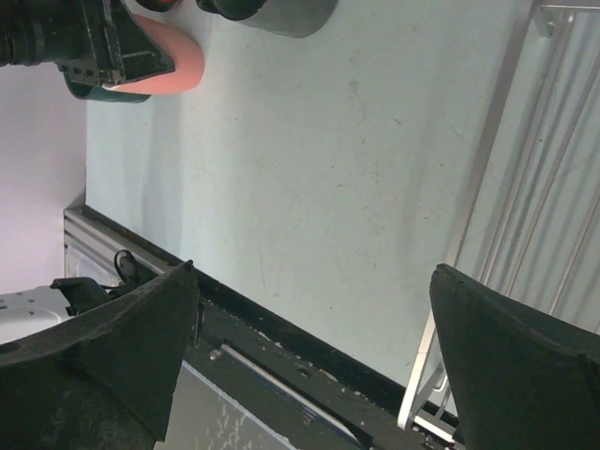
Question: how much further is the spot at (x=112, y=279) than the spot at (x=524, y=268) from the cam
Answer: 398 mm.

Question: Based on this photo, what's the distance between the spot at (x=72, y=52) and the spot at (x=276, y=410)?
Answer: 438 mm.

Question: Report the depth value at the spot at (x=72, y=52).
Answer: 350 mm.

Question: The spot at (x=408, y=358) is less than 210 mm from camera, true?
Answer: No.

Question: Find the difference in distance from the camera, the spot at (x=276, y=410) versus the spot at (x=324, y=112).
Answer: 104 mm.

